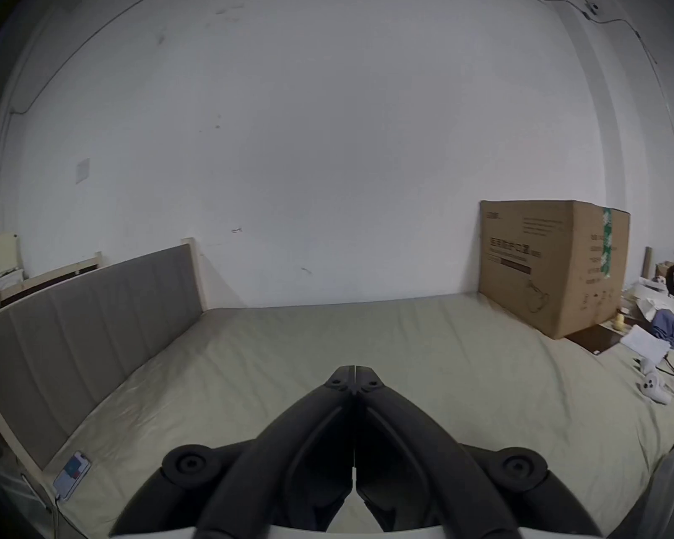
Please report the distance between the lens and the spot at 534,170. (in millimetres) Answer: 1019 millimeters or so.
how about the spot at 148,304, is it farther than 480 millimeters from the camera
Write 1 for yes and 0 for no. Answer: 1
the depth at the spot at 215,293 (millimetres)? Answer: It's about 1183 millimeters away.
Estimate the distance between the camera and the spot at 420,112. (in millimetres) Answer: About 973 millimeters.
